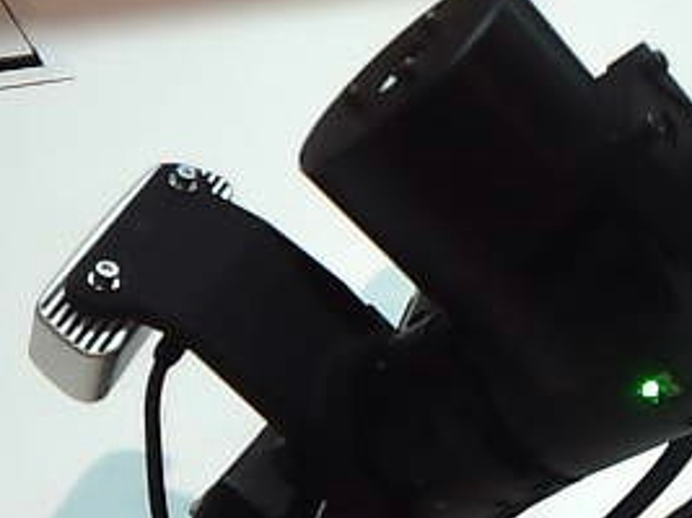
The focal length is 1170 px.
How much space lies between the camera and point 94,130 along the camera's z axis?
609 mm

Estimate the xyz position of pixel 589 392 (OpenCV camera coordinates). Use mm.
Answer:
(54, 30, 255)

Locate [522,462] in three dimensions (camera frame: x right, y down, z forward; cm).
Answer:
(4.2, 4.9, 28.0)

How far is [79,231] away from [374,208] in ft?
1.058

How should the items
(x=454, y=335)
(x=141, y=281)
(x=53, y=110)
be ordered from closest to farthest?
(x=454, y=335) < (x=141, y=281) < (x=53, y=110)

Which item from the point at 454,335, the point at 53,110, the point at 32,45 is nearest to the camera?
the point at 454,335

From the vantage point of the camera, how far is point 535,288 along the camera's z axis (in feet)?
0.807

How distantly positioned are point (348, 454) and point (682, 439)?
0.084 metres

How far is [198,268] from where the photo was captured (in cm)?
30.6

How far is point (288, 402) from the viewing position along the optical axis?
0.985 ft

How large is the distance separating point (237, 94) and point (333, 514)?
0.378 meters

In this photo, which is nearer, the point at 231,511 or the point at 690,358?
the point at 690,358

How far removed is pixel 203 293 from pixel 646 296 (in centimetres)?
11.6

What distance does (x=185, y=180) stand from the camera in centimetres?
32.2

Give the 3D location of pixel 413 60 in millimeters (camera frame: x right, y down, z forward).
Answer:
(14, -41, 242)

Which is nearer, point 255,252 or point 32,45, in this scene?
point 255,252

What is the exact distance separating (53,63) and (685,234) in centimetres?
48.5

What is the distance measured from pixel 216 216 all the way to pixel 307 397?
5.4cm

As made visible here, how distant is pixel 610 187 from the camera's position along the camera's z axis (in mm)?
233

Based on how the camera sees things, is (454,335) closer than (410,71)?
No

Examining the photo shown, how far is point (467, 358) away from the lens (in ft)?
0.909

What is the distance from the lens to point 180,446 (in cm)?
44.9

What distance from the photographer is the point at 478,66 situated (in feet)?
0.739
